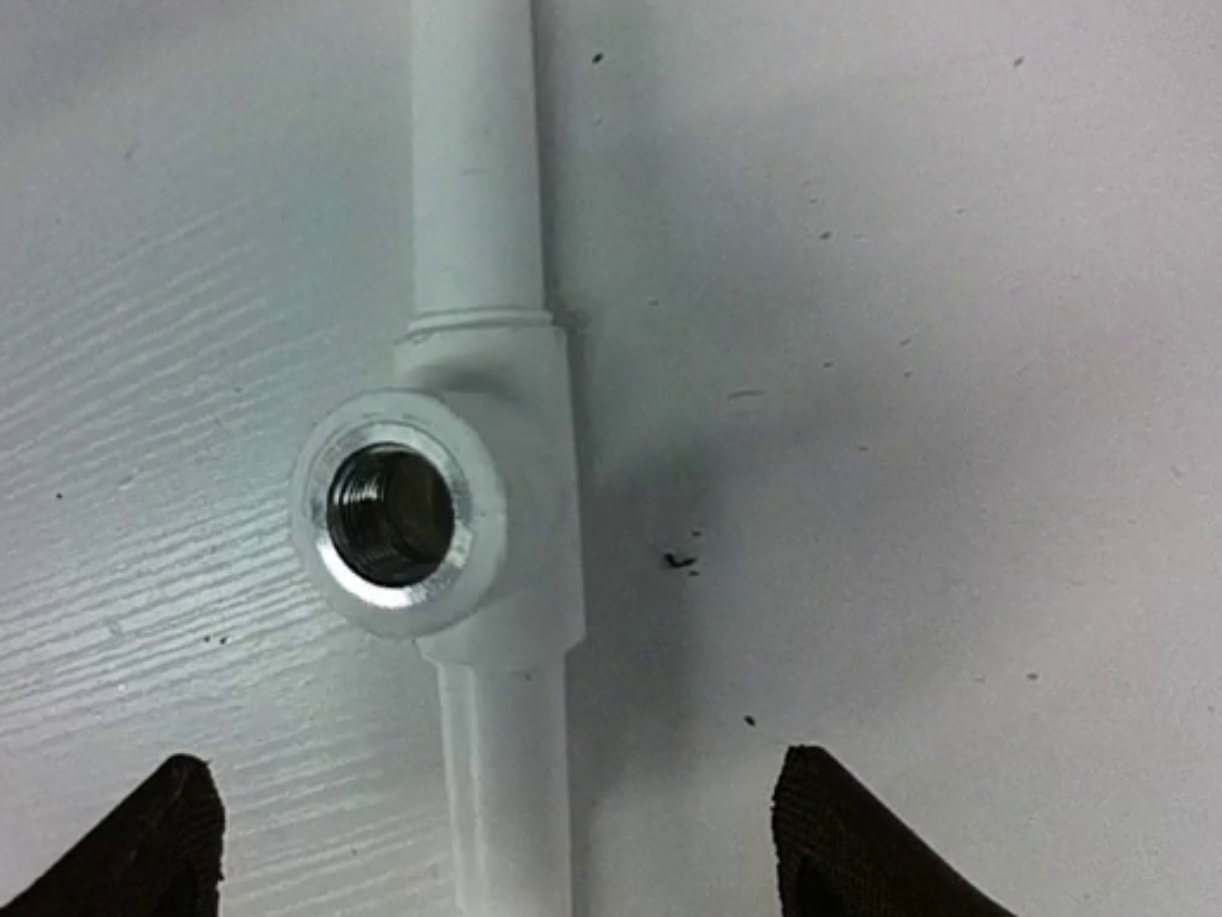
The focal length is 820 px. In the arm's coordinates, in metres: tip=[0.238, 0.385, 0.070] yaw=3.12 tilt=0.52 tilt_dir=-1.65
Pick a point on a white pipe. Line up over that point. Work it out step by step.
White pipe: pixel (477, 200)
Spot straight below the gripper: (500, 668)
Gap right in the picture ≈ -0.004 m
Gap up in the picture ≈ 0.094 m
Picture right, in the arm's axes = (cos(yaw), sin(yaw)) = (cos(3.12), sin(3.12)) = (-1.000, 0.022)
Picture up, in the arm's axes = (-sin(yaw), cos(yaw)) = (-0.022, -1.000)
Move = gap right × picture right + gap up × picture up = -0.004 × (-1.000, 0.022) + 0.094 × (-0.022, -1.000) = (0.002, -0.094) m
Goal = tip + move = (0.238, 0.385) + (0.002, -0.094) = (0.240, 0.291) m
Distance to move = √(0.002² + (-0.094)²) = 0.094 m
Lined up to begin with (within 0.02 m)? 0.094 ≥ 0.02, so no
